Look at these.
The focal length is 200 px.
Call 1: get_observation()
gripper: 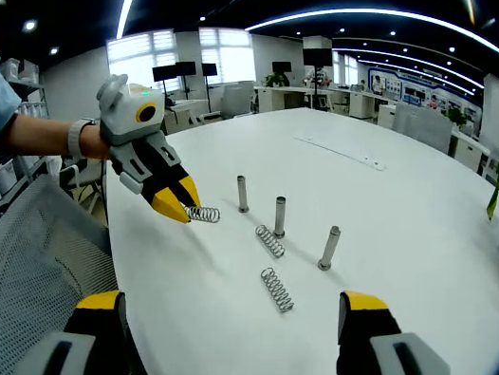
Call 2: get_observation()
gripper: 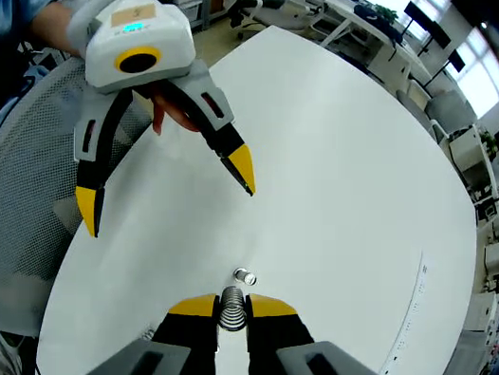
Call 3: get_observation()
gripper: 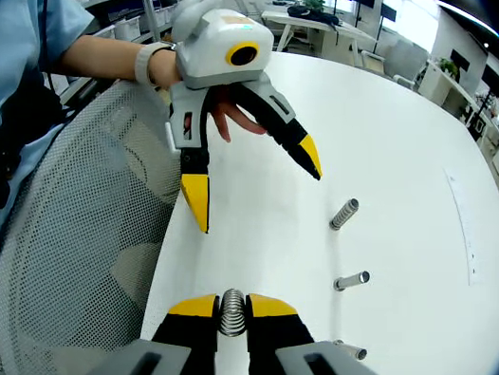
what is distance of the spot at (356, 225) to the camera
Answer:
0.246 m.
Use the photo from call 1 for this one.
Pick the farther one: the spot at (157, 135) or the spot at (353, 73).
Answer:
The spot at (353, 73).
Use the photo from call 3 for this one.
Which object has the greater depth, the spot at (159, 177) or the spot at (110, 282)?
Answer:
The spot at (159, 177).
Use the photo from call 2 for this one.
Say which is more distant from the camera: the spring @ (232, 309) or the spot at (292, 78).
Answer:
The spot at (292, 78).
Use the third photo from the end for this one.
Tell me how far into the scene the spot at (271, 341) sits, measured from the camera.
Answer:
0.145 m.
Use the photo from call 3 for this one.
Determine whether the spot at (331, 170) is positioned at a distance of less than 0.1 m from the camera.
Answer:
No.
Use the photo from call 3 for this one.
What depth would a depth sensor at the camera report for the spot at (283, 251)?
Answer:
0.227 m.
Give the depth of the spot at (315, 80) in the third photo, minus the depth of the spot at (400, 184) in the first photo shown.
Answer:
0.100 m.
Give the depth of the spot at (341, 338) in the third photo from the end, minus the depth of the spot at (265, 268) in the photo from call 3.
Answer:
-0.145 m.
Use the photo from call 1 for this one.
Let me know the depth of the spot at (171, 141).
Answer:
0.700 m.
